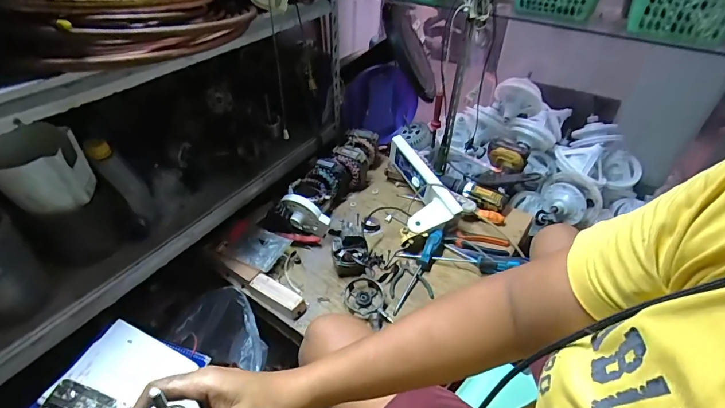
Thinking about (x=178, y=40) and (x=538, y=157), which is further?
(x=538, y=157)

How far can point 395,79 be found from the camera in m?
1.127

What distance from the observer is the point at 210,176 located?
3.171 ft

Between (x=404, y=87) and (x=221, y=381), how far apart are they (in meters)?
1.028

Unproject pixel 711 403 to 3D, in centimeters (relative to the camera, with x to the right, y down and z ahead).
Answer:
(15.5, 8.9, 16.9)

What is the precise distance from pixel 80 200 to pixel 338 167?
0.586 m

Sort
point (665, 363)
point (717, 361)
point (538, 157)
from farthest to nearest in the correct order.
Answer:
point (538, 157), point (665, 363), point (717, 361)

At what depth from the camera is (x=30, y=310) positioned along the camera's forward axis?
2.183 feet

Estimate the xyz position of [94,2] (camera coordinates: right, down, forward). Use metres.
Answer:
(-0.352, -0.265, 0.503)

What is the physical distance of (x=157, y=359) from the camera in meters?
0.670

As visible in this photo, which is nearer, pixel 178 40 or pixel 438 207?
pixel 178 40

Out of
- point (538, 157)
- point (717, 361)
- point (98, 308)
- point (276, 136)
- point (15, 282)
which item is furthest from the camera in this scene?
point (538, 157)

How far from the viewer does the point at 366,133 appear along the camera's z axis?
1181mm

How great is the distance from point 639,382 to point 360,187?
37.76 inches

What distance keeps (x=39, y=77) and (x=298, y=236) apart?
1.846ft

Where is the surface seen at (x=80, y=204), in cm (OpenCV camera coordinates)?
(-52.0, 0.2, 70.4)

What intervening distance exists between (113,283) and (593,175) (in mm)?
1277

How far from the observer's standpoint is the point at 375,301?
0.835 metres

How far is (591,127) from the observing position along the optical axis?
3.952ft

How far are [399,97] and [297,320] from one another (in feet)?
2.478

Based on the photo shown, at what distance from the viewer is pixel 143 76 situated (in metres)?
0.629

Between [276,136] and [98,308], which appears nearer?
[98,308]

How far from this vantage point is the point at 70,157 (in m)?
0.651
